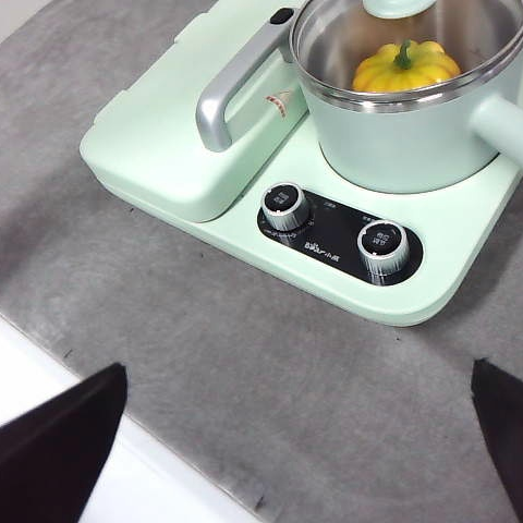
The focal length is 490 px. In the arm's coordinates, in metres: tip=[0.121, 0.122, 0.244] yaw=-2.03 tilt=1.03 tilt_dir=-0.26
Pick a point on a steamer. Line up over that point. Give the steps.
Steamer: pixel (408, 147)
Where the gripper would land: (412, 521)
Offset right in the picture: about 0.036 m
Offset up in the picture: about 0.201 m
Picture right, in the arm's axes = (cos(yaw), sin(yaw)) = (cos(-2.03), sin(-2.03)) = (-0.443, -0.896)
Picture up, in the arm's axes = (-sin(yaw), cos(yaw)) = (0.896, -0.443)
Move = offset right * picture right + offset up * picture up = 0.036 * (-0.443, -0.896) + 0.201 * (0.896, -0.443) = (0.164, -0.121) m
Target = tip + move = (0.121, 0.122) + (0.164, -0.121) = (0.285, 0.001) m
Length of the move = sqrt(0.164^2 + (-0.121)^2) = 0.204 m
Lined up to begin with (within 0.02 m)? 0.204 >= 0.02, so no
